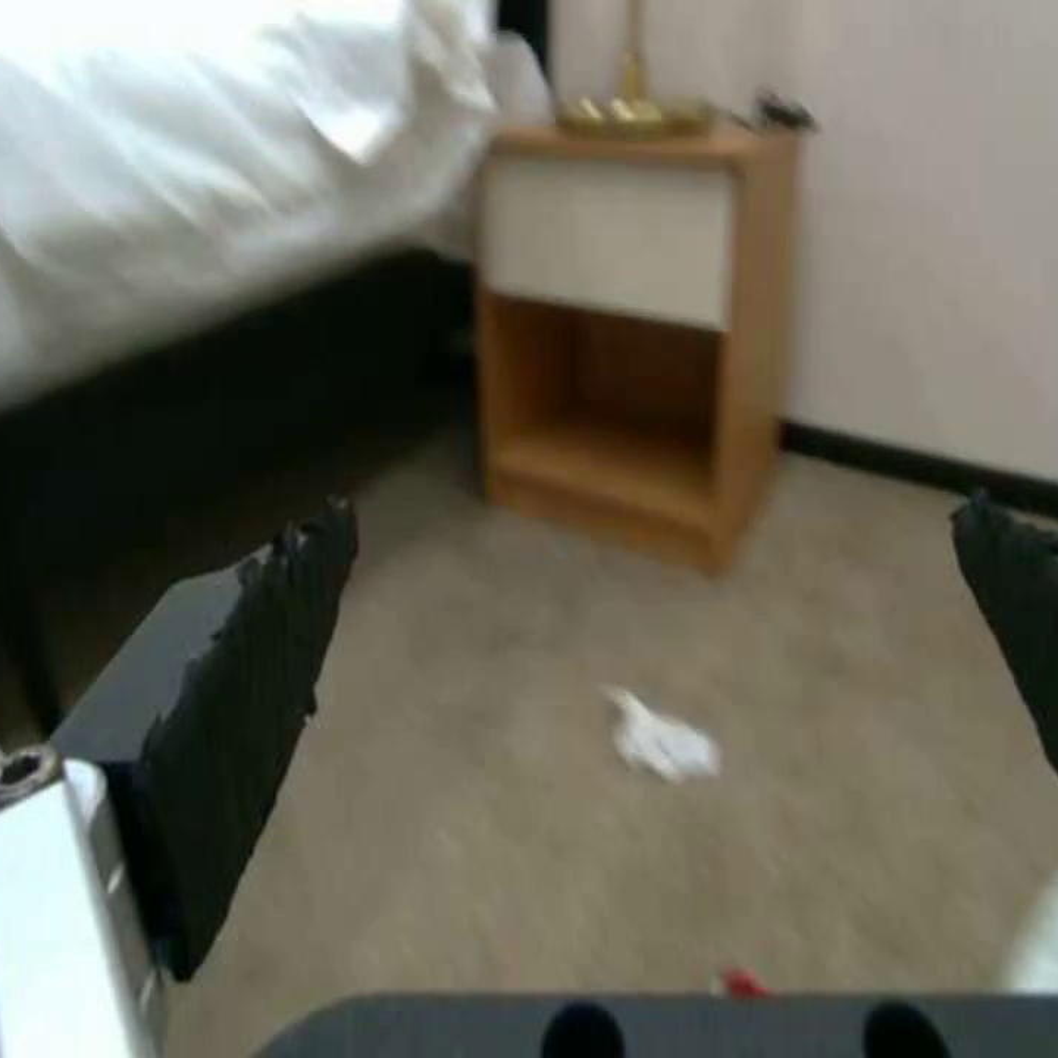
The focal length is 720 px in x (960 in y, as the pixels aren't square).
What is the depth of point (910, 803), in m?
0.716
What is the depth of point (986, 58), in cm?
98.4
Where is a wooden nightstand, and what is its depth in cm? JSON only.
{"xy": [620, 338], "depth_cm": 129.5}
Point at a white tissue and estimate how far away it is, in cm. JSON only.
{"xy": [661, 739], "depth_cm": 77.0}
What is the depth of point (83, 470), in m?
0.686
